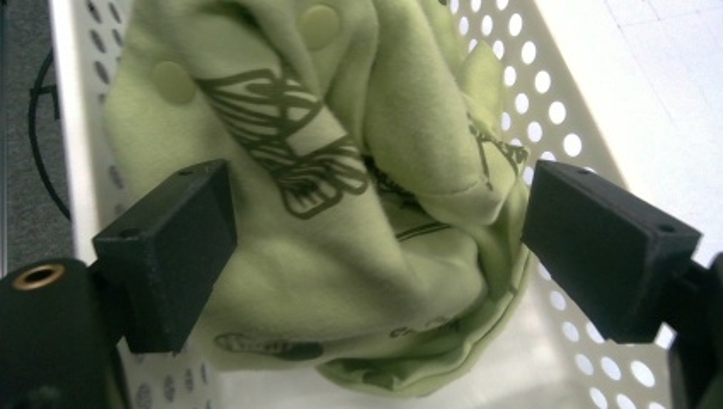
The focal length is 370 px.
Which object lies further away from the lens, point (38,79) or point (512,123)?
point (38,79)
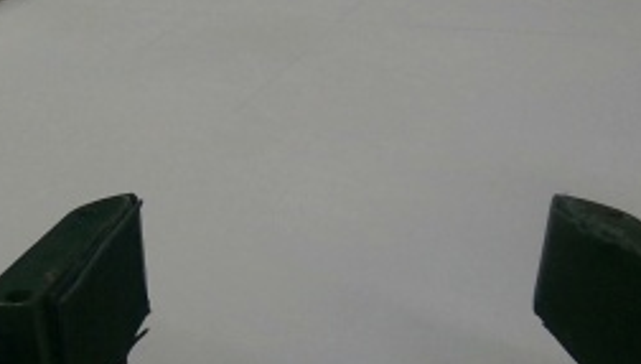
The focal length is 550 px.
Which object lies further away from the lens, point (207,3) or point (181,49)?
point (207,3)
